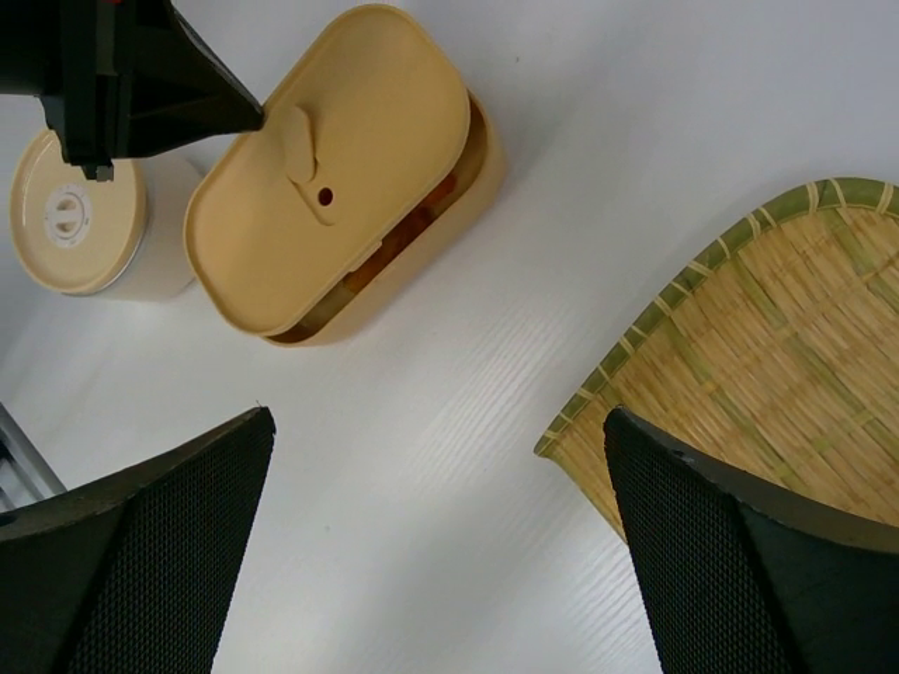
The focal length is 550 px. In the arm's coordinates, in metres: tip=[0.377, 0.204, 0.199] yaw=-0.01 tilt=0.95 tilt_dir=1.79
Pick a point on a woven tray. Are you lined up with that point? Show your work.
Woven tray: at (760, 358)
Where the gripper would land if lowered vertically: (534, 389)
Gap right in the picture ≈ 0.118 m
Gap up in the picture ≈ 0.017 m
Picture right, in the arm's axes = (cos(yaw), sin(yaw)) = (cos(-0.01), sin(-0.01)) = (1.000, -0.010)
Picture up, in the arm's axes = (-sin(yaw), cos(yaw)) = (0.010, 1.000)
Move = gap right × picture right + gap up × picture up = 0.118 × (1.000, -0.010) + 0.017 × (0.010, 1.000) = (0.118, 0.016) m
New position = tip + move = (0.377, 0.204) + (0.118, 0.016) = (0.495, 0.220) m
Distance to move = √(0.118² + 0.016²) = 0.119 m
Lined up (within 0.02 m)? 0.119 ≥ 0.02, so no
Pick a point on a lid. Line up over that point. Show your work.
Lid: at (367, 122)
Where the gripper would land if lowered vertically: (534, 389)
Gap right in the picture ≈ -0.073 m
Gap up in the picture ≈ 0.137 m
Picture right, in the arm's axes = (cos(yaw), sin(yaw)) = (cos(-0.01), sin(-0.01)) = (1.000, -0.010)
Picture up, in the arm's axes = (-sin(yaw), cos(yaw)) = (0.010, 1.000)
Move = gap right × picture right + gap up × picture up = -0.073 × (1.000, -0.010) + 0.137 × (0.010, 1.000) = (-0.072, 0.138) m
New position = tip + move = (0.377, 0.204) + (-0.072, 0.138) = (0.305, 0.342) m
Distance to move = √((-0.072)² + 0.138²) = 0.156 m
Lined up before the move (within 0.02 m)? 0.156 ≥ 0.02, so no
